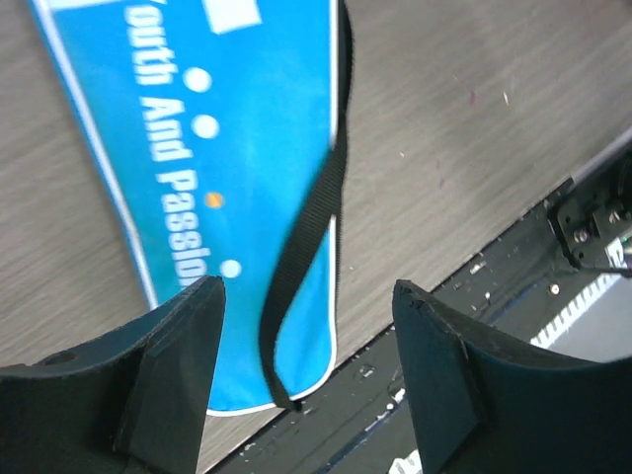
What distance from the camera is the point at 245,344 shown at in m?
0.226

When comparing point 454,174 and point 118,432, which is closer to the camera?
point 118,432

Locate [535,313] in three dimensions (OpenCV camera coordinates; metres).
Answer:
(0.202, 0.069, 0.356)

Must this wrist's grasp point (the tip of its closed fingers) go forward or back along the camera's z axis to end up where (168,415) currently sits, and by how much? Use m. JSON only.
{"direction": "back", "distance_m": 0.059}

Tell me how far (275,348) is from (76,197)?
0.467 feet

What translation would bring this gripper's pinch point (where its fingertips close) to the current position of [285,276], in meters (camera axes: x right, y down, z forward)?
(-0.015, 0.003, 0.074)

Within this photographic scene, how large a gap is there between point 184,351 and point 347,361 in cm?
20.9

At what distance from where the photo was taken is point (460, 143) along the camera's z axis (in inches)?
12.13

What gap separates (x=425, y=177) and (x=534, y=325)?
18.4cm

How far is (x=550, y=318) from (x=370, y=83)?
0.906 feet

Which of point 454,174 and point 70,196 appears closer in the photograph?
point 70,196

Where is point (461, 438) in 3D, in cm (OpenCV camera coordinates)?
(3.1, 4.2, 8.1)

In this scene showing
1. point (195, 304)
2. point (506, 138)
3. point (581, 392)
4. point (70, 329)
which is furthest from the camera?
point (506, 138)

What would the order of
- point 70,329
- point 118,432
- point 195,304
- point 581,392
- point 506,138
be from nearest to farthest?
point 581,392, point 118,432, point 195,304, point 70,329, point 506,138

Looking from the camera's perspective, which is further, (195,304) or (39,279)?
(39,279)

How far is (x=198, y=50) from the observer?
0.198 meters

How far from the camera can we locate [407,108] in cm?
28.7

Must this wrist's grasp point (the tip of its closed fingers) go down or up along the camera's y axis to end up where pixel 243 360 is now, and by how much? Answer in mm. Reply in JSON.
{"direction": "down", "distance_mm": 53}

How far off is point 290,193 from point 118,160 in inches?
3.61

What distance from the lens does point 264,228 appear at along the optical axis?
0.715 ft

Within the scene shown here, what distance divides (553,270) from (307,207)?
0.267 metres

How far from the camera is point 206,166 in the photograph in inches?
8.04

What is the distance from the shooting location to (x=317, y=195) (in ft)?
0.739

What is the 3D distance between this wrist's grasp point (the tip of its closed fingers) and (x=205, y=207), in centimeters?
8.8

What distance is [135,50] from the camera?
0.193m

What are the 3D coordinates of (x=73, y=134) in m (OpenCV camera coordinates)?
(-0.136, -0.058, 0.214)

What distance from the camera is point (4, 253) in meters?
0.209
